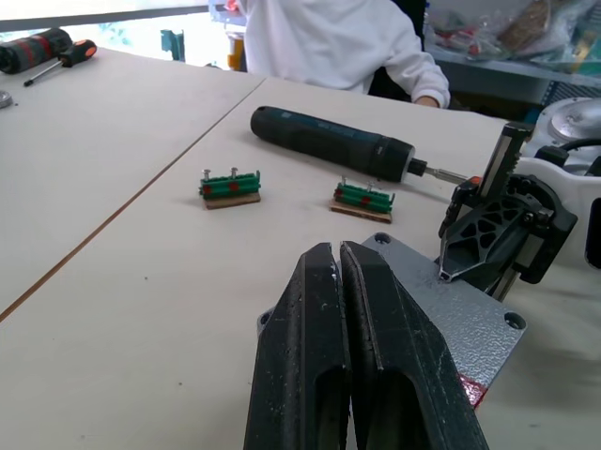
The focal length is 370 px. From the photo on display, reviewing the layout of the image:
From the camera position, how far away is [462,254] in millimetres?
163

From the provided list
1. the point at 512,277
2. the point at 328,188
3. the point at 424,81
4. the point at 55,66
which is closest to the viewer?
the point at 512,277

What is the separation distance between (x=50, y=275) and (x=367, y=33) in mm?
938

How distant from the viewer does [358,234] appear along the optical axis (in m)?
0.28

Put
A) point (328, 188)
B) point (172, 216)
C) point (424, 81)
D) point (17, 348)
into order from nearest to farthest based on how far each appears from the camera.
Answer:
point (17, 348) → point (172, 216) → point (328, 188) → point (424, 81)

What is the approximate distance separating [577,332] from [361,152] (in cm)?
21.5

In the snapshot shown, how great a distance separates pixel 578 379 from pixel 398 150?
0.21 meters

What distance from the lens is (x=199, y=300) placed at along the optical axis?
210mm

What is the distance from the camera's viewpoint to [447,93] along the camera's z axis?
93.4 centimetres

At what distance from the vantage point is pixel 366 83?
993mm

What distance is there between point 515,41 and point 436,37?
0.25 meters

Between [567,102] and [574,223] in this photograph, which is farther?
[567,102]

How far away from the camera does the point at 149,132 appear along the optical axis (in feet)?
1.22

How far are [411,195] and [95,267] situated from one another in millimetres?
262

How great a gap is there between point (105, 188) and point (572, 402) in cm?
32.9

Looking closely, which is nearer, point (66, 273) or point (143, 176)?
point (66, 273)

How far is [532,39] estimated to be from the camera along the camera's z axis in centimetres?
117.7

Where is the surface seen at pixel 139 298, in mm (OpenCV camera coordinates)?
(-90, 42, 205)

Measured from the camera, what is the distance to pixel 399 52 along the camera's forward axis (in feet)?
3.13

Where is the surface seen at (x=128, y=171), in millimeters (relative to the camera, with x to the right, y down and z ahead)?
(-145, -44, 310)

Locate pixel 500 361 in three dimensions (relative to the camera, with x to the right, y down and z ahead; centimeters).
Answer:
(6.9, 4.7, 12.6)

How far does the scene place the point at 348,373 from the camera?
6.0cm
